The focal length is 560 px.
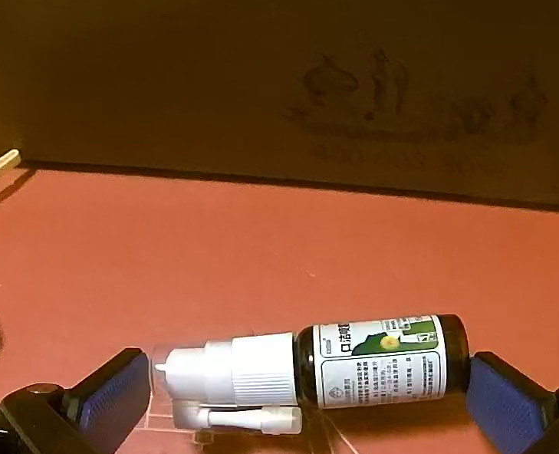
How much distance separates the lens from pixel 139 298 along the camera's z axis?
8.63 inches

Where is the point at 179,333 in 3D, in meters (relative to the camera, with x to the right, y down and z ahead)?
(-0.037, 0.040, 0.208)

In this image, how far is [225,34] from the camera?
18.4cm

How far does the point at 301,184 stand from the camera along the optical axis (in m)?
0.245

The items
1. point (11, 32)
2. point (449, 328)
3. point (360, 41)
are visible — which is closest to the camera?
point (449, 328)

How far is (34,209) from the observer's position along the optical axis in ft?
0.836

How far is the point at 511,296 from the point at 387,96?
87 millimetres

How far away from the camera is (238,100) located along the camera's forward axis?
21.0cm

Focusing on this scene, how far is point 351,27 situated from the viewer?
0.565 ft

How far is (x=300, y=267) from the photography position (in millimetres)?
220

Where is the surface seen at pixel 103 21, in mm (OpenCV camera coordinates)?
(-63, -73, 188)

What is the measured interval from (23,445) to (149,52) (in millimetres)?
153

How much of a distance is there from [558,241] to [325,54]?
0.119m

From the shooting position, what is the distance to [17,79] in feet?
0.724

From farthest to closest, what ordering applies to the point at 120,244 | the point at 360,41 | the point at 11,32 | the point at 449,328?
the point at 120,244
the point at 11,32
the point at 360,41
the point at 449,328

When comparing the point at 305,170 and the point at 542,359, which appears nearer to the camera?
the point at 542,359

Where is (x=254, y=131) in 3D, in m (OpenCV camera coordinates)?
(-0.010, -0.037, 0.222)

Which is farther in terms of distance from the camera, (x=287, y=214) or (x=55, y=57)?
(x=287, y=214)

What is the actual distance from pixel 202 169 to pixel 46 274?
0.082 meters

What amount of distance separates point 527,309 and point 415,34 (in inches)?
4.21

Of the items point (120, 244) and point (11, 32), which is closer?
point (11, 32)

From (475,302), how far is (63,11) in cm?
18.5

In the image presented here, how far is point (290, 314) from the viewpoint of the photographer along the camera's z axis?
208mm
